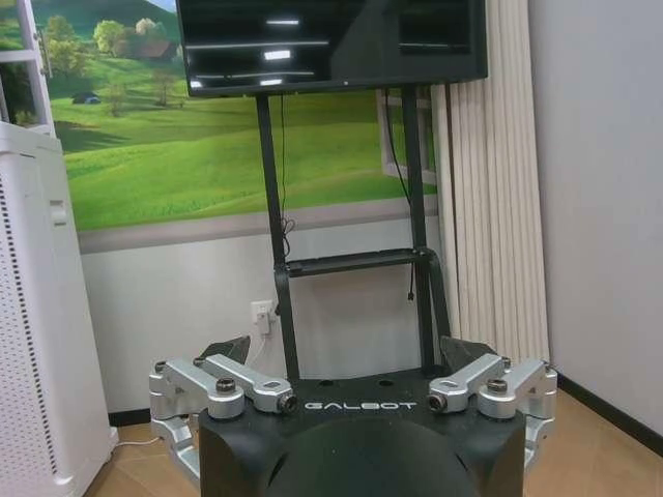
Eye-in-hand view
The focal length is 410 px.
- Estimate the distance that separates the spot at pixel <35, 390> and the spot at pixel <441, 135>. (in inches) Format: JSON
- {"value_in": 56.2}
- Estimate the distance that separates the spot at pixel <55, 469> and the spot at pixel <634, 134>. (in inches) Format: JSON
- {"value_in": 70.2}
- Estimate the distance that separates the spot at pixel <359, 36> and the spot at pixel <192, 112>. (in inches) Format: JSON
- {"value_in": 25.2}
- Give the depth of the spot at pixel <35, 390> relative to the camera. (in inches) Format: JSON
- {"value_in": 39.3}
- What depth would a depth sensor at the camera report for the spot at pixel <441, 135>? (in inches) Format: JSON
- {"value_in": 56.3}
- closer one? the spot at pixel <634, 134> / the spot at pixel <192, 112>
Format: JSON
- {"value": "spot at pixel <634, 134>"}
- How far does the camera sit from the spot at pixel <55, 469>? (in inches) Format: JSON
- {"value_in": 40.7}
- What's the camera's distance to the spot at pixel <359, 36>? (in inches) Format: JSON
- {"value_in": 48.9}
